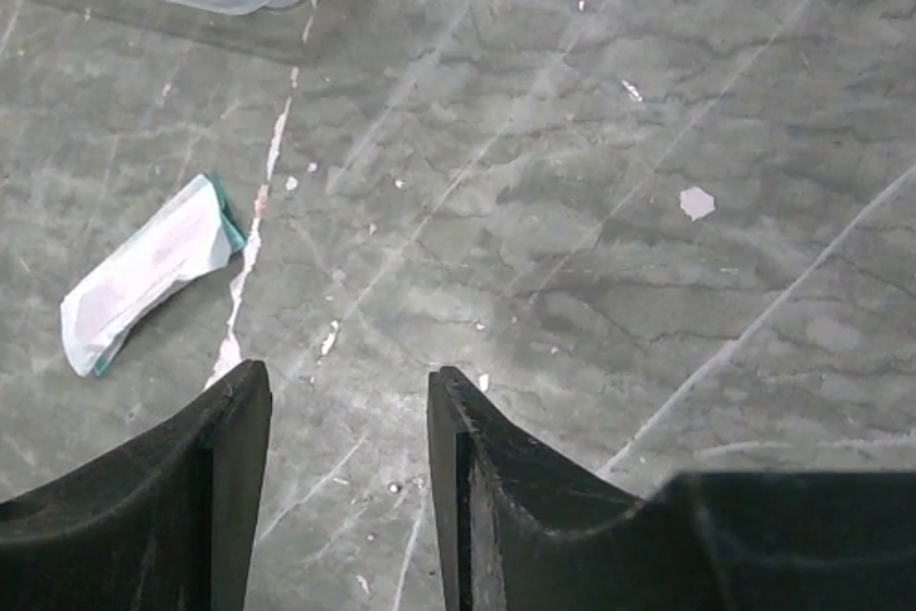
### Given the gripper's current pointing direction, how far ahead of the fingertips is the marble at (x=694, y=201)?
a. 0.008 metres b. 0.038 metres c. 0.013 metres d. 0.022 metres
b

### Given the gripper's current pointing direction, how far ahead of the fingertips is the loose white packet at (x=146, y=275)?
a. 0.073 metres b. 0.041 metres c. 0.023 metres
a

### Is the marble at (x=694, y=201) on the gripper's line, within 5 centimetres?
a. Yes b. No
b

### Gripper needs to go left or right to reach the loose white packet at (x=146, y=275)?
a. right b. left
b

